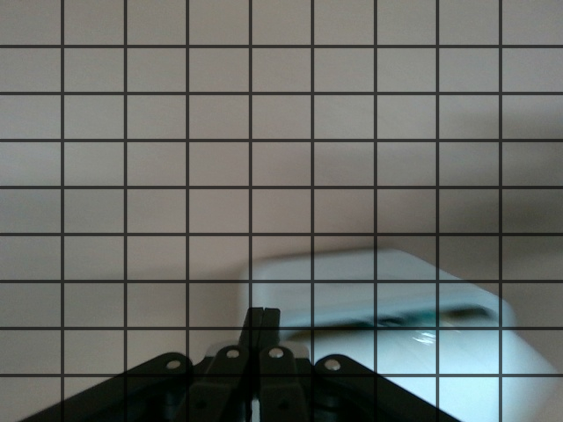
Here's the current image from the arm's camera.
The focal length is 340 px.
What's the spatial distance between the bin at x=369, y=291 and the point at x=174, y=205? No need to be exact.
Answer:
161 millimeters
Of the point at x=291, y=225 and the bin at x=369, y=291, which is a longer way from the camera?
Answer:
the point at x=291, y=225
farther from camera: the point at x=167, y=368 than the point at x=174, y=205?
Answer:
no
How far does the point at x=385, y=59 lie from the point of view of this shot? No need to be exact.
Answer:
273 millimeters
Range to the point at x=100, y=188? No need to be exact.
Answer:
258 millimeters
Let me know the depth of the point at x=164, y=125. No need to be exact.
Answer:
257 millimeters
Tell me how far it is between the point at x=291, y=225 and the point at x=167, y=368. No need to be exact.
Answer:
187 millimeters
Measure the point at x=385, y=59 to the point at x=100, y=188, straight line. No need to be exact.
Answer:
246 millimeters
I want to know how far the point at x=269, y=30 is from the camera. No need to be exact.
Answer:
257 millimeters
